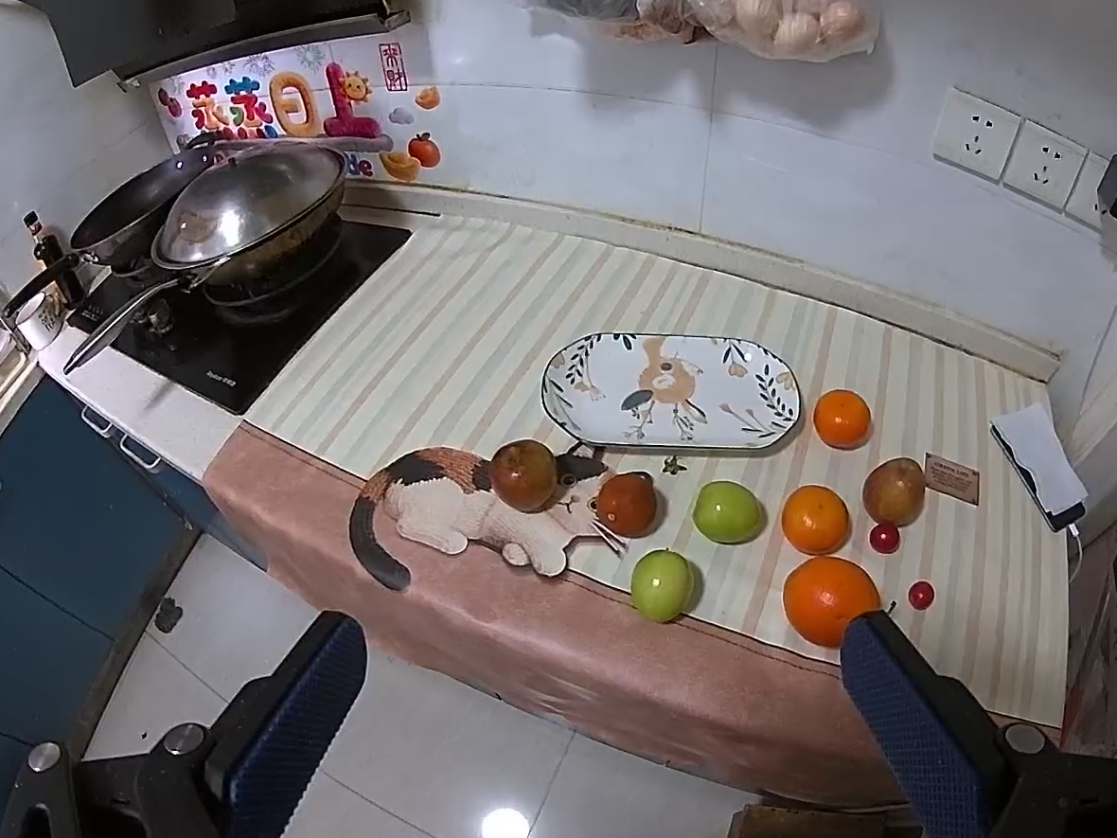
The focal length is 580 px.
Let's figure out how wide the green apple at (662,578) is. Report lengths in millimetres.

About 51 millimetres

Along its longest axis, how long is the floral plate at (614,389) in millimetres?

About 277 millimetres

